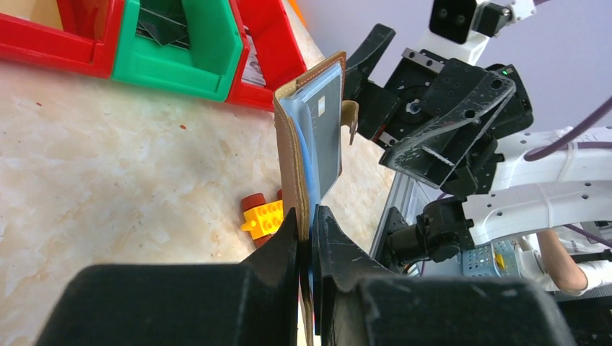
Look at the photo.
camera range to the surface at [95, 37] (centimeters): 25.9
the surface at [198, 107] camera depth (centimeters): 36.9
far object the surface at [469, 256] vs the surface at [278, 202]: surface at [469, 256]
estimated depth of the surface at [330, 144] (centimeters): 20.8
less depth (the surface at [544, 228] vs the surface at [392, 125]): surface at [392, 125]
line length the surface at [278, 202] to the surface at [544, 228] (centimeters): 38.2
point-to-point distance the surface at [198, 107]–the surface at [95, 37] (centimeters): 12.5
